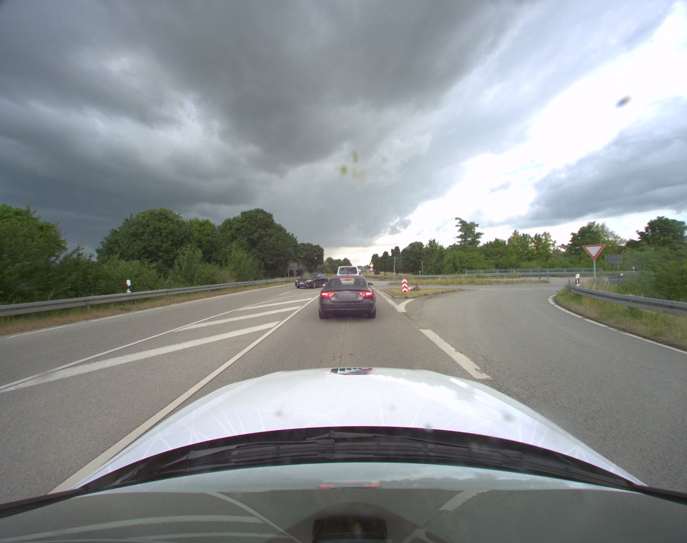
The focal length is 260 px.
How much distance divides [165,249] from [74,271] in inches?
909

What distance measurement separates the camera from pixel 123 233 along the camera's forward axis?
29.1 metres

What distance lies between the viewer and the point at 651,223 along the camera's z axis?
129 ft

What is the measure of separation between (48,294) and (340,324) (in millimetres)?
10743

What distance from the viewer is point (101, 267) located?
472 inches

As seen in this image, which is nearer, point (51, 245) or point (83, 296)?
point (51, 245)

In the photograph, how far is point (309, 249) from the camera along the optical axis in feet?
241

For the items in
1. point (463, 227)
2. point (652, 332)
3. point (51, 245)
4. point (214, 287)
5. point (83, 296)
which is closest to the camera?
point (652, 332)

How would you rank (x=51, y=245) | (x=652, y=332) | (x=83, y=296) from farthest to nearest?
(x=83, y=296)
(x=51, y=245)
(x=652, y=332)

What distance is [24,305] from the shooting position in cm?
763

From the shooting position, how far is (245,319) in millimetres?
8430

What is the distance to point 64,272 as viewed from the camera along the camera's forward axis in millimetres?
11063

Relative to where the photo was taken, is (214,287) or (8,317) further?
(214,287)

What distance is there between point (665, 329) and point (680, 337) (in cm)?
80

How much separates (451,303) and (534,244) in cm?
4966

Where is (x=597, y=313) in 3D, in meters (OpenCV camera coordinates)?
(7.61, 1.33, 7.87)

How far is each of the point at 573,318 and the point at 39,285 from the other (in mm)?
18028

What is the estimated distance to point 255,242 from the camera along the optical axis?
45084 mm

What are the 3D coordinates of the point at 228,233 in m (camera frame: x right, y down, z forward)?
(-19.61, -5.87, 42.21)

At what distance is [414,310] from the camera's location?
969 cm

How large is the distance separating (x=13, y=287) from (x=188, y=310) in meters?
4.97

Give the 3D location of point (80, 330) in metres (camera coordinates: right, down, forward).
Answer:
(-7.49, 1.67, 7.20)

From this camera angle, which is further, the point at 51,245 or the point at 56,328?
the point at 51,245
